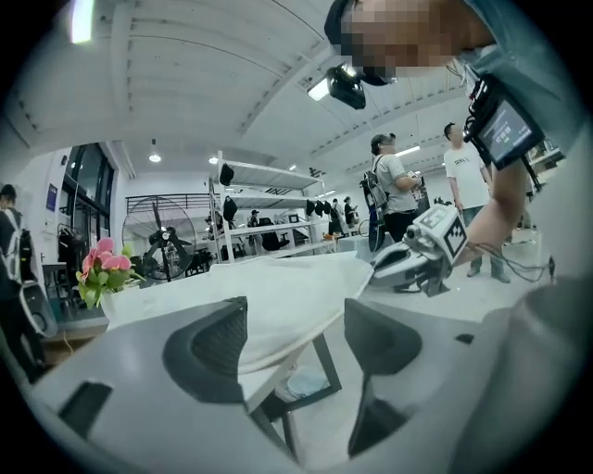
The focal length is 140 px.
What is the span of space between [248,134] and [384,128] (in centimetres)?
298.6

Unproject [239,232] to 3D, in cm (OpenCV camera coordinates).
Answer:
(-61.8, -1.0, 147.6)

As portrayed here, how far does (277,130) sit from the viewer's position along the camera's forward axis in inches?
92.11

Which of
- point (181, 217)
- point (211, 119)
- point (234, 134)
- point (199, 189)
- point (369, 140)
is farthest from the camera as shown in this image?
point (199, 189)

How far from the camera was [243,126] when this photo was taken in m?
2.022

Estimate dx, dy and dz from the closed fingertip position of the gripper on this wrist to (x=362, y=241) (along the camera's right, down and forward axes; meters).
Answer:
(0.803, 0.036, 1.488)

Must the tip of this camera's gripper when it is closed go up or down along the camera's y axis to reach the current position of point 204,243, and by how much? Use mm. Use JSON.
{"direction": "down", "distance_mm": 139}

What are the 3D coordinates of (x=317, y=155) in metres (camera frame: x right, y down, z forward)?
(0.556, -2.031, 3.302)

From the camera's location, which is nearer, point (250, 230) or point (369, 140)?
point (250, 230)

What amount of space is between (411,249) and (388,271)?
0.230 feet

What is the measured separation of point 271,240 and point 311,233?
980 millimetres

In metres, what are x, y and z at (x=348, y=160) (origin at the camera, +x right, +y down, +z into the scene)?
(1.704, -2.356, 4.039)

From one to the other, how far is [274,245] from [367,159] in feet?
13.373

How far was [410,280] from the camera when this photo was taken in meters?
0.187

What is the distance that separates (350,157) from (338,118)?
1.941 m

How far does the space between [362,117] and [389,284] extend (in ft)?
10.740

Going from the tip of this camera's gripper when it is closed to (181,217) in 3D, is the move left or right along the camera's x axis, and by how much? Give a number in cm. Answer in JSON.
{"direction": "left", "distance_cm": 124.9}

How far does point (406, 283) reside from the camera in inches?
7.67

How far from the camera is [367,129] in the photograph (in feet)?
7.576

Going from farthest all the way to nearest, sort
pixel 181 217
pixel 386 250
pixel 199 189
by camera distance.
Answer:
pixel 199 189 > pixel 181 217 > pixel 386 250

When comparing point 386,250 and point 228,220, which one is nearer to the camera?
point 386,250

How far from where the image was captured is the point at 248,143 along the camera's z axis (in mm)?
2308

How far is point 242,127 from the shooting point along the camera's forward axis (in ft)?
6.694

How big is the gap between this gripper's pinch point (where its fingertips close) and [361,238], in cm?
176.0

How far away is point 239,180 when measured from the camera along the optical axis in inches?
79.40

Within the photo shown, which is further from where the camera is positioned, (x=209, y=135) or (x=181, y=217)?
(x=209, y=135)

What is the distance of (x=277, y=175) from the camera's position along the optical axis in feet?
6.884
